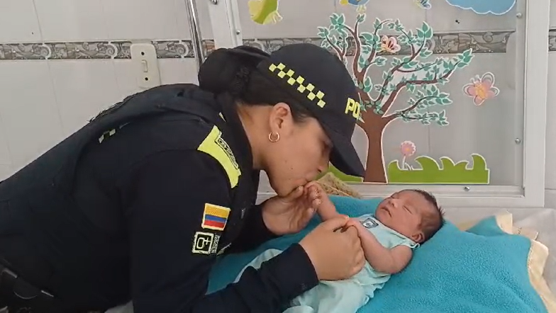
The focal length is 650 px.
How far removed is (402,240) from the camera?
4.53 feet

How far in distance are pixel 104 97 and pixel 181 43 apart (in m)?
0.31

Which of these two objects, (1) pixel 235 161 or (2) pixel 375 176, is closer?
(1) pixel 235 161

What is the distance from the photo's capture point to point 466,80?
1.55 metres

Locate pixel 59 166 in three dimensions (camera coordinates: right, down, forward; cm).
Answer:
(-36, 2, 106)

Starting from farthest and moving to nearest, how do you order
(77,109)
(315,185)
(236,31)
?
(77,109), (236,31), (315,185)

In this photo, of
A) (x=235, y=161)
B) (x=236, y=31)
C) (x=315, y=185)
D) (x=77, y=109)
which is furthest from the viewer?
(x=77, y=109)

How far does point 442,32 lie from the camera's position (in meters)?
1.52

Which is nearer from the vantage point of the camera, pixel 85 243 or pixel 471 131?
pixel 85 243

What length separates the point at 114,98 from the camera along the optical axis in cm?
187

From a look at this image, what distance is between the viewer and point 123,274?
1.15 meters

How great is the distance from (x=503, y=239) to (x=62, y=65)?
4.17 feet

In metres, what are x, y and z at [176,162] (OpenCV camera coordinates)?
(-0.15, 0.01, 0.96)

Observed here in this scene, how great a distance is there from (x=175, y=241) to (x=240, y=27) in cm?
78

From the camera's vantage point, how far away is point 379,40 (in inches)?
61.3

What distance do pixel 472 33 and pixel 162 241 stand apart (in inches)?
36.3

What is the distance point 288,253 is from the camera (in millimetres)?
1120

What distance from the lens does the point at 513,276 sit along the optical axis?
1.27 meters

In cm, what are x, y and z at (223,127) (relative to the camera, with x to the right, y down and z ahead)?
(-9, -5, 104)

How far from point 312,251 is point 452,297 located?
311 mm

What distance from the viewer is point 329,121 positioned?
3.46 ft

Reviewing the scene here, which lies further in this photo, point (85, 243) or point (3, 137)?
point (3, 137)

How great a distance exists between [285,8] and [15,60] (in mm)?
844
